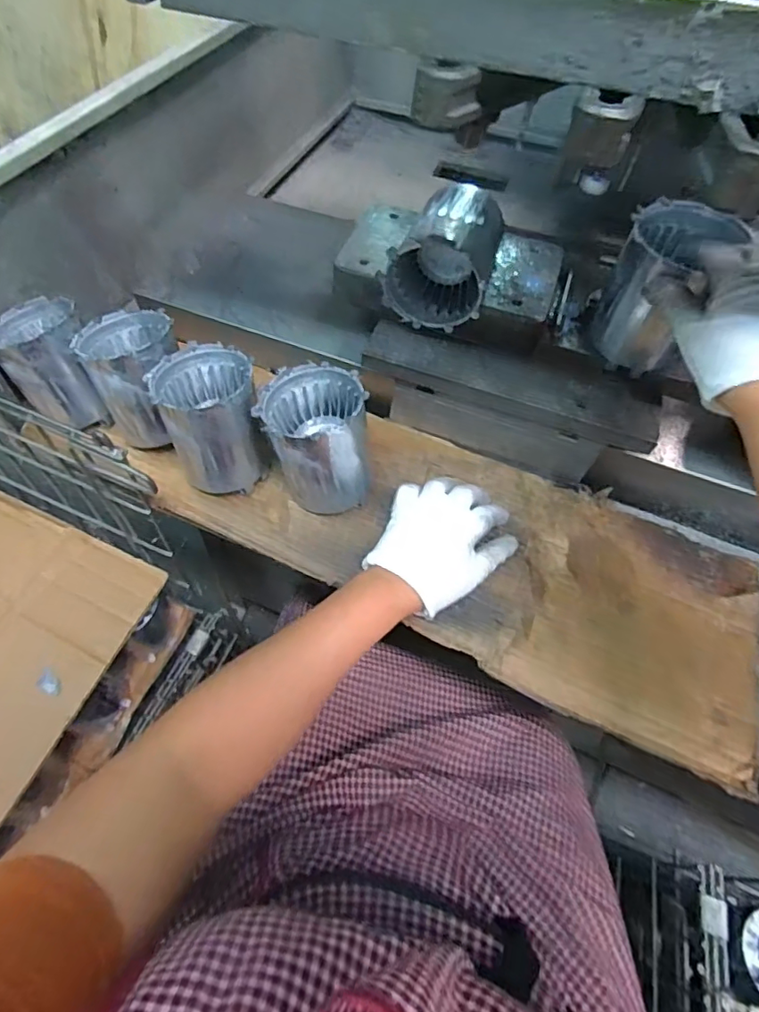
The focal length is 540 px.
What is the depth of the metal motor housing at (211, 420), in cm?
53.3
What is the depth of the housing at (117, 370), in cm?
56.4
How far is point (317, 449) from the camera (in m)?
0.47
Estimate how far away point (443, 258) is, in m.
0.49
